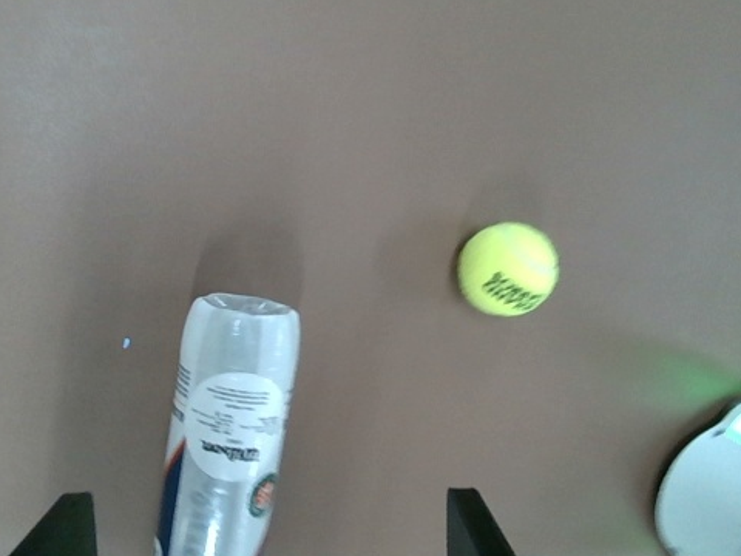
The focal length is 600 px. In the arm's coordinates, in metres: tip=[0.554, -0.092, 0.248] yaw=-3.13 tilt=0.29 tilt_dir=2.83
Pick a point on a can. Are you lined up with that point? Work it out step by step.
Can: pixel (240, 345)
Going straight down, the gripper lands at: (195, 313)
Offset right in the picture ≈ 0.024 m
Offset up in the picture ≈ -0.017 m
Picture right, in the arm's axes = (cos(yaw), sin(yaw)) = (cos(-3.13), sin(-3.13)) = (-1.000, -0.012)
Picture up, in the arm's axes = (-sin(yaw), cos(yaw)) = (0.012, -1.000)
Move = offset right × picture right + offset up × picture up = 0.024 × (-1.000, -0.012) + (-0.017) × (0.012, -1.000) = (-0.024, 0.017) m
Goal = tip + move = (0.554, -0.092) + (-0.024, 0.017) = (0.530, -0.075) m
Length of the move = √((-0.024)² + 0.017²) = 0.029 m
Lined up (within 0.02 m)? 0.029 ≥ 0.02, so no
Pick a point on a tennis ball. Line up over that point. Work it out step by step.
Tennis ball: pixel (508, 263)
Going straight down, the gripper lands at: (195, 313)
Offset right in the picture ≈ 0.213 m
Offset up in the picture ≈ 0.019 m
Picture right, in the arm's axes = (cos(yaw), sin(yaw)) = (cos(-3.13), sin(-3.13)) = (-1.000, -0.012)
Picture up, in the arm's axes = (-sin(yaw), cos(yaw)) = (0.012, -1.000)
Move = offset right × picture right + offset up × picture up = 0.213 × (-1.000, -0.012) + 0.019 × (0.012, -1.000) = (-0.213, -0.022) m
Goal = tip + move = (0.554, -0.092) + (-0.213, -0.022) = (0.341, -0.114) m
Length of the move = √((-0.213)² + (-0.022)²) = 0.214 m
Already lined up (within 0.02 m)? 0.214 ≥ 0.02, so no
